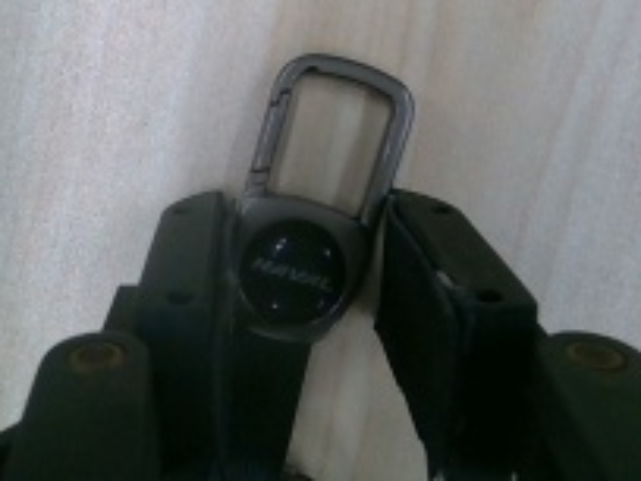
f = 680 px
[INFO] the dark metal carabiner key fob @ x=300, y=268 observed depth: 4 inches
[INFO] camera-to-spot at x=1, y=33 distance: 4 inches
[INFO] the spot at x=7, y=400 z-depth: 4 inches
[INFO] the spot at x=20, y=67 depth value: 4 inches
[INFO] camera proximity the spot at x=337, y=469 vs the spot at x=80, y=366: the spot at x=80, y=366
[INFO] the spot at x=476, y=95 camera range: 4 inches
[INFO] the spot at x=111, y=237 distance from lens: 4 inches
